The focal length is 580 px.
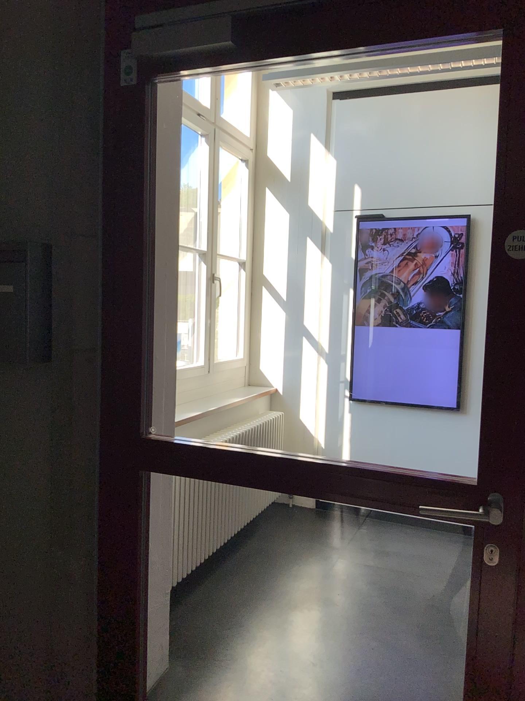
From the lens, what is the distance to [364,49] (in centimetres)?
130

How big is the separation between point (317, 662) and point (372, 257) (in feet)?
8.27

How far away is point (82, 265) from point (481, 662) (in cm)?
135

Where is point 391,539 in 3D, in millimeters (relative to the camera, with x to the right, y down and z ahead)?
(810, 1213, 3717)

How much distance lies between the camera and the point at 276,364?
430 centimetres

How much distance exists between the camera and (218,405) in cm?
378

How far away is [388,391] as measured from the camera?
3.97 meters

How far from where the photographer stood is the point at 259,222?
428 cm

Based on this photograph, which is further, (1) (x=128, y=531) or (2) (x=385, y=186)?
(2) (x=385, y=186)

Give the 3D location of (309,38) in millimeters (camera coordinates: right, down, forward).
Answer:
(104, -711, 1343)

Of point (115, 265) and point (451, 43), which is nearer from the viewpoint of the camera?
point (451, 43)

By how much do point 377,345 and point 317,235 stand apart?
88cm

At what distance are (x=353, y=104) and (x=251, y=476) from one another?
10.7ft

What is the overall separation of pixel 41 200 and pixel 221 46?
63cm

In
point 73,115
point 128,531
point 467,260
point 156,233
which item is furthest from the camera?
point 467,260

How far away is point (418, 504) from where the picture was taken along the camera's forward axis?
1276 millimetres

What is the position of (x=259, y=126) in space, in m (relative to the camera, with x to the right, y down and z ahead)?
(-0.03, -1.59, 4.19)

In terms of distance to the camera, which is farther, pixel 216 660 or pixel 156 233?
pixel 216 660

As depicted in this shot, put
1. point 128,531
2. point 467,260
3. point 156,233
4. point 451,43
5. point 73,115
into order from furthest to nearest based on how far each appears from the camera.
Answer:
1. point 467,260
2. point 156,233
3. point 128,531
4. point 73,115
5. point 451,43

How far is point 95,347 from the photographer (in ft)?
5.28

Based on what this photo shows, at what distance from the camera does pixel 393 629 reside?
2.69m

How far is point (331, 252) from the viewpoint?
13.4ft

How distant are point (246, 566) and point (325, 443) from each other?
1177 millimetres
